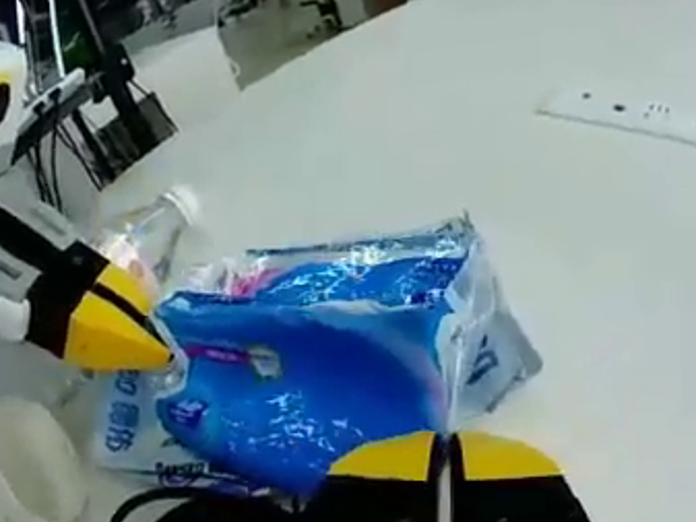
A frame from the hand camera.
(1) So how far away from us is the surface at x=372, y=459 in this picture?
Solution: Estimated at 9.4 cm.
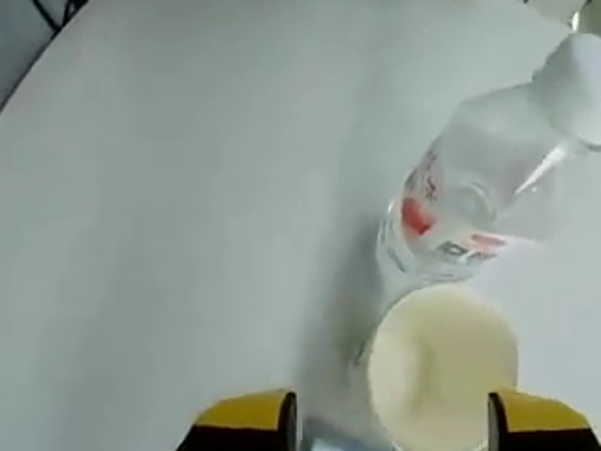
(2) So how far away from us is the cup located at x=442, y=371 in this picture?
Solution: Estimated at 14.1 cm.
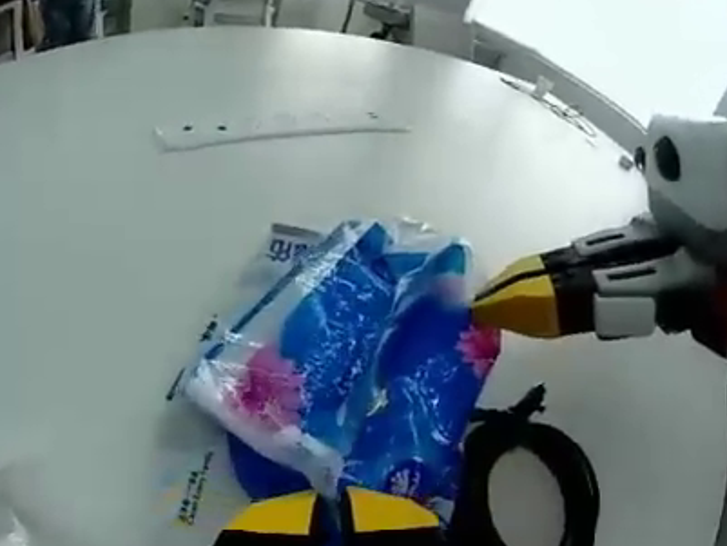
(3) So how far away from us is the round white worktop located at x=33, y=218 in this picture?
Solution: Estimated at 19.0 cm.
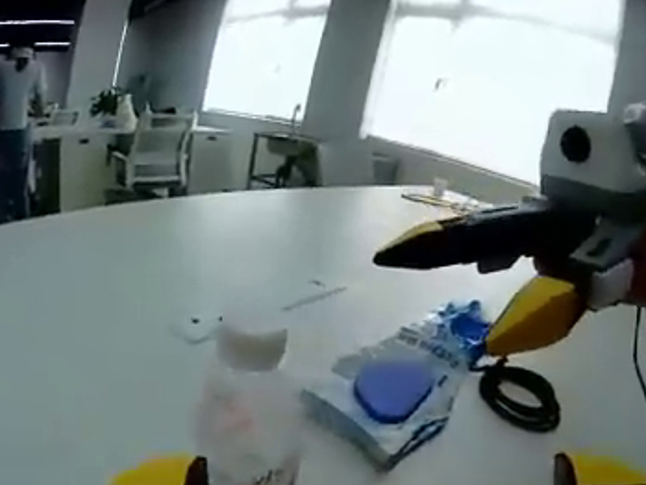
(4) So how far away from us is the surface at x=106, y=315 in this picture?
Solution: Estimated at 43.9 cm.
